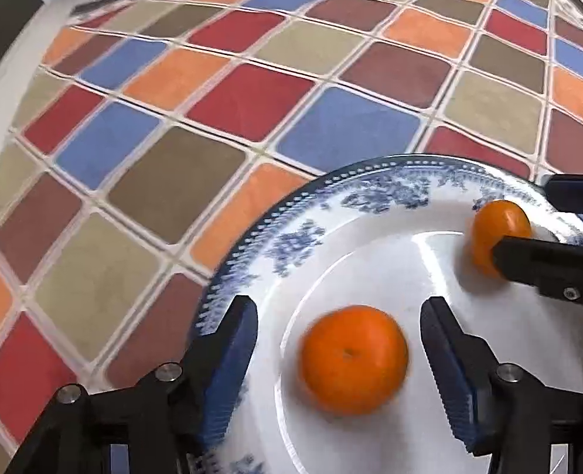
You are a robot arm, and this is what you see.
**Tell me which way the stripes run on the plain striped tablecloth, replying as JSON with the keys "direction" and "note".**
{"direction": null, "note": "The tablecloth isn't striped; it has a pattern of multicoloured squares or diamonds."}

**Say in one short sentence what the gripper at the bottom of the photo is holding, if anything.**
It doesn't seem to be holding anything yet, but its open fingers are on either side of a round orange object.

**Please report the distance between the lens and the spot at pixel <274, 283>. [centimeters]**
15.4

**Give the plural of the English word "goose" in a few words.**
Geese

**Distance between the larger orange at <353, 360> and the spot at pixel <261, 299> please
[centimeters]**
5.0

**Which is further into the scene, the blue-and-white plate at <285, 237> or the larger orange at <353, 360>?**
blue-and-white plate

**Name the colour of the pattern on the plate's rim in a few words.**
Blue on white

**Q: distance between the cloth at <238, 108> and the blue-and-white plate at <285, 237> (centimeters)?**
10.9

